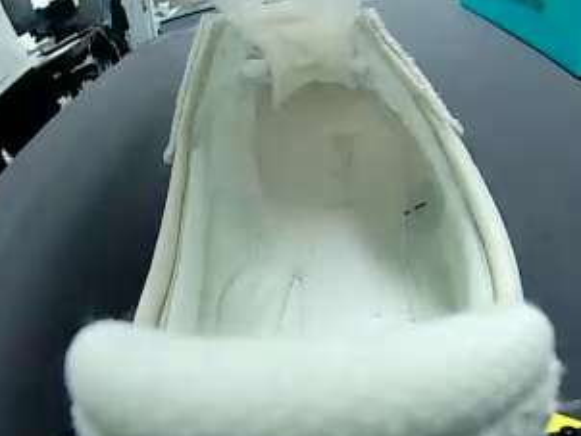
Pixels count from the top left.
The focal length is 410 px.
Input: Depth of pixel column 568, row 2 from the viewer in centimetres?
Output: 28.6 cm.
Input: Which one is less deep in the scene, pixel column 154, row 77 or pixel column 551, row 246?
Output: Pixel column 551, row 246.
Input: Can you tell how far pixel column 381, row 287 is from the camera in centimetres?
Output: 13.9 cm.
